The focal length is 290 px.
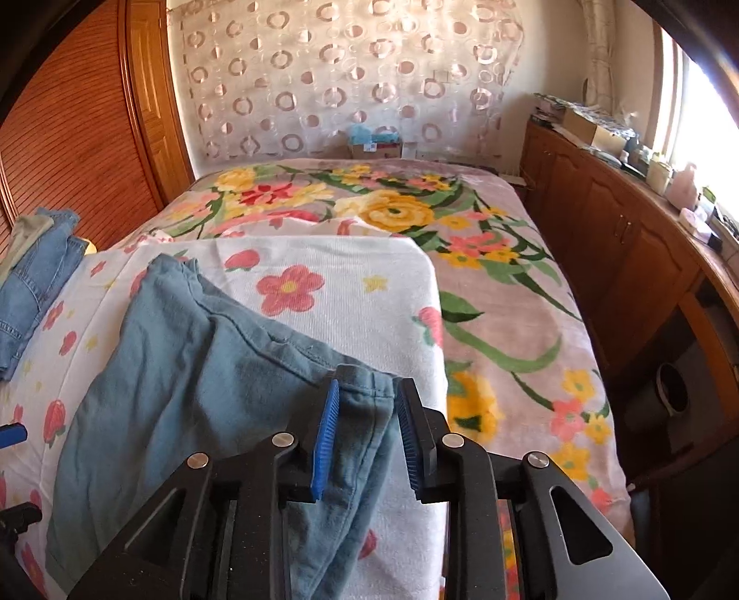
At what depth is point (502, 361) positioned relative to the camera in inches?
18.63

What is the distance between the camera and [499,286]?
0.609 metres

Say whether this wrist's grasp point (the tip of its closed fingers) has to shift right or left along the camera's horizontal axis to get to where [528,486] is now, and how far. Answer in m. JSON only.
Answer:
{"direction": "right", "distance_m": 0.041}

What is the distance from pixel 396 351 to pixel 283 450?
133 mm

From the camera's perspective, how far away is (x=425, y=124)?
57.97 inches

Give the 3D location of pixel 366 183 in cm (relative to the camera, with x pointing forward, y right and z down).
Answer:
(103.5, -0.2, -52.7)

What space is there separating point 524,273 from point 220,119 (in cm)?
209.1

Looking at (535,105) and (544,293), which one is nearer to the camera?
(544,293)

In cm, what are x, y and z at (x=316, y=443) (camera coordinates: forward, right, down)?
(7.6, -1.4, 3.6)

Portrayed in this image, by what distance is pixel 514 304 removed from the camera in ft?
1.875

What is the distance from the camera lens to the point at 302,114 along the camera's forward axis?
1470 millimetres

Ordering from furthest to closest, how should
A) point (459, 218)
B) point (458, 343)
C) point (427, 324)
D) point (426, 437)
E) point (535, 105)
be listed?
point (535, 105) > point (459, 218) > point (458, 343) > point (427, 324) > point (426, 437)

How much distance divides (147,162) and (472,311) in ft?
4.365

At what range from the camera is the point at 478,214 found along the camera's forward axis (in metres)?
0.859

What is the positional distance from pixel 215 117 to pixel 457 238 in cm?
191.5

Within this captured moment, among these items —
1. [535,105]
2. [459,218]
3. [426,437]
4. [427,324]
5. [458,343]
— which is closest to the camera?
[426,437]

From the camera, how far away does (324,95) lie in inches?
54.11

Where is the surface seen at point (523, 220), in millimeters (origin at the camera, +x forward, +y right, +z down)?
(846, 541, -336)

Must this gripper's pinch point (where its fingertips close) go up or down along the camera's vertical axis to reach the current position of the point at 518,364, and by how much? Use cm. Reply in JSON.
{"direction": "down", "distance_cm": 4.9}

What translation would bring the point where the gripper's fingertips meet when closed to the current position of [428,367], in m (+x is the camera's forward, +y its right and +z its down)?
(0.056, 0.040, -0.004)

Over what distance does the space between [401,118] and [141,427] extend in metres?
1.899

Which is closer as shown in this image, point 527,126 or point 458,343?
point 458,343

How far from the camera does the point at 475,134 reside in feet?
4.815

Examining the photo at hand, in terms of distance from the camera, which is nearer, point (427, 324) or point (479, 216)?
point (427, 324)

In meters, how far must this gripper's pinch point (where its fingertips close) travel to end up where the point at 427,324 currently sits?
0.097

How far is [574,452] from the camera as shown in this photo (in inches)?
13.39

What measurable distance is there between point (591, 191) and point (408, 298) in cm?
134.9
